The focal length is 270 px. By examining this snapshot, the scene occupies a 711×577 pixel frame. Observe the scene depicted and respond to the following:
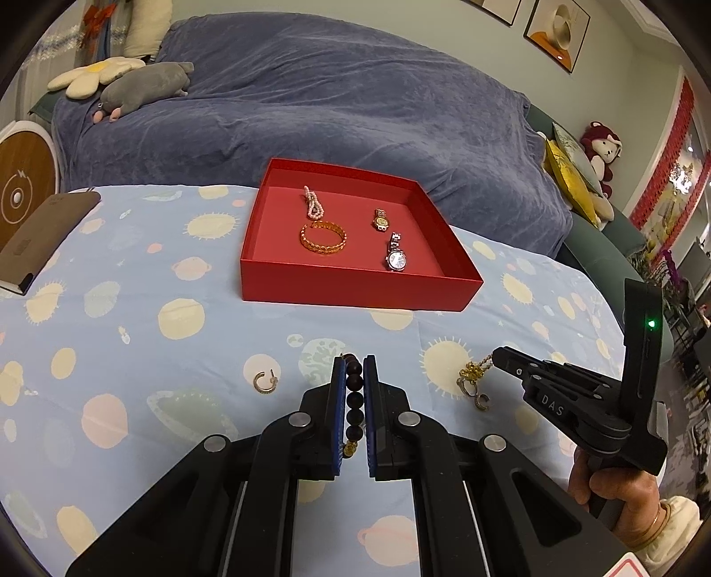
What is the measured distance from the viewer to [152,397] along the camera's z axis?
153 mm

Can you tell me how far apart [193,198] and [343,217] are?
22.2cm

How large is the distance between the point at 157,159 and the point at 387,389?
939 mm

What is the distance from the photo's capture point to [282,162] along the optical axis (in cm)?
36.6

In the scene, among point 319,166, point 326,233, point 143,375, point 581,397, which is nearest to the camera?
point 581,397

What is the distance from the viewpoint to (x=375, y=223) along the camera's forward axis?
37.6 cm

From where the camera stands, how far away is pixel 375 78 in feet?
2.959

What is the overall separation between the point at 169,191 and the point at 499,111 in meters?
1.564

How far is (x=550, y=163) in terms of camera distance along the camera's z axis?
111.0cm

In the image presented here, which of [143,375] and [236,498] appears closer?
[236,498]

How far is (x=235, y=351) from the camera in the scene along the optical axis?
204 mm

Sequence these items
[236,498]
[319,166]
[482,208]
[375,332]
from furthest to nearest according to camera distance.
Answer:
[482,208] > [319,166] > [375,332] > [236,498]

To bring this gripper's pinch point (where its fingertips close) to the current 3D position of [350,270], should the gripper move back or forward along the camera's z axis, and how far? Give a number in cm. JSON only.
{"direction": "forward", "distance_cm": 10.1}

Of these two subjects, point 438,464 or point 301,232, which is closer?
point 438,464

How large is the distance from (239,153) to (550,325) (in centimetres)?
85.9

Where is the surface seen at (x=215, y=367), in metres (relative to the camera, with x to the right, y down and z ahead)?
(-0.110, 0.054, 0.189)

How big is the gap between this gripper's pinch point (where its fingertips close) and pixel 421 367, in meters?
0.130

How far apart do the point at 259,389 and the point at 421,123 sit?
3.918ft

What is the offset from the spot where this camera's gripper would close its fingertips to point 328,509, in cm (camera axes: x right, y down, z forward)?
(-1.9, 10.5, 1.1)

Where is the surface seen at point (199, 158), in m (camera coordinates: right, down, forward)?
(-0.473, -0.420, 0.649)

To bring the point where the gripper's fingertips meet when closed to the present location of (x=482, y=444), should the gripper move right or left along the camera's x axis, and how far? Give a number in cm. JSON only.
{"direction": "right", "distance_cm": 3.7}

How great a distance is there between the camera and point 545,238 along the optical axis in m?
0.974

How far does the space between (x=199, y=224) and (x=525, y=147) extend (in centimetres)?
156.2

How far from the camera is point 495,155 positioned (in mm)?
1023

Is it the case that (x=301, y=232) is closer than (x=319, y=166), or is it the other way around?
(x=301, y=232)

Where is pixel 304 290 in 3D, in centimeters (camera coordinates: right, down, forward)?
(-4.7, -0.7, 24.1)

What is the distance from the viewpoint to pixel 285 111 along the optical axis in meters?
0.759
